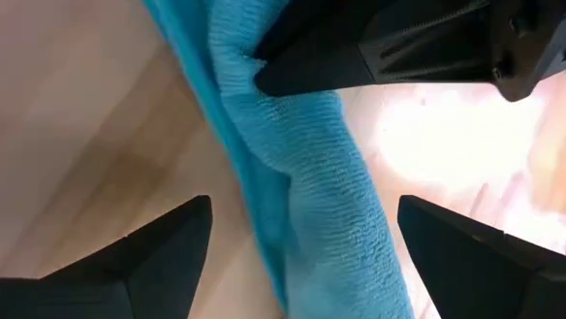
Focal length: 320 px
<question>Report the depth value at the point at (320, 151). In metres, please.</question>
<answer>0.120 m</answer>
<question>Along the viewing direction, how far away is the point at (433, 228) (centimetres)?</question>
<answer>8.8 cm</answer>
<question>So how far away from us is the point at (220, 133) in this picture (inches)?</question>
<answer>5.2 in</answer>
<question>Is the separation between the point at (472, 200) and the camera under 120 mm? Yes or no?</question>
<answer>no</answer>
